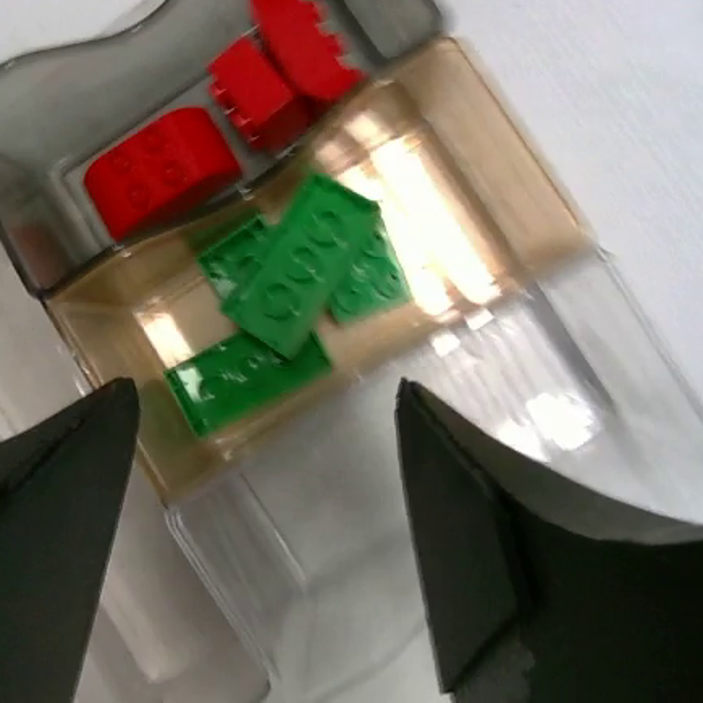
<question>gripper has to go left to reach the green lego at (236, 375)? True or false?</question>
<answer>True.</answer>
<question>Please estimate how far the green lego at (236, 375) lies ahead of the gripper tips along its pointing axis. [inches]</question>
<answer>2.5 in.</answer>
